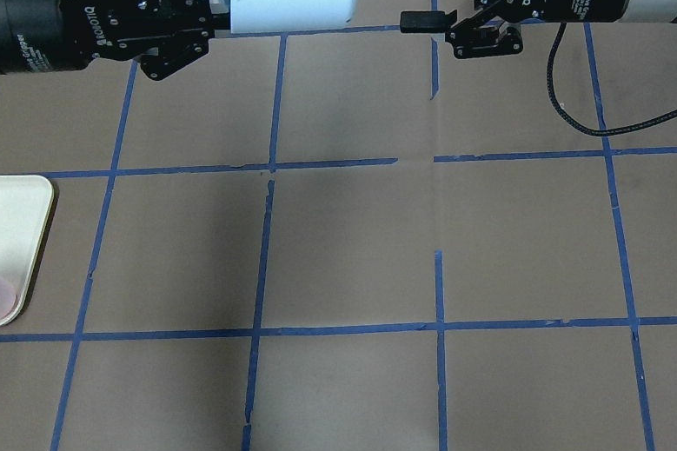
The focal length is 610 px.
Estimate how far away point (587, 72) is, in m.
0.93
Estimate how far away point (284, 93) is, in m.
0.94
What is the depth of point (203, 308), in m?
0.81
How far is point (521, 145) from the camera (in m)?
0.89
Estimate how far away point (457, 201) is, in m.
0.85
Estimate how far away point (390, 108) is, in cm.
92.5
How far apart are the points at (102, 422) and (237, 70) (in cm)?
52.9
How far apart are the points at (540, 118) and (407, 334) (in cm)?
36.8
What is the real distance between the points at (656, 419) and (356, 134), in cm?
54.7
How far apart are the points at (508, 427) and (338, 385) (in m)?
0.22
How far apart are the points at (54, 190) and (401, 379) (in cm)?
58.2
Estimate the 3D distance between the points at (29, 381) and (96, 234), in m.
0.20
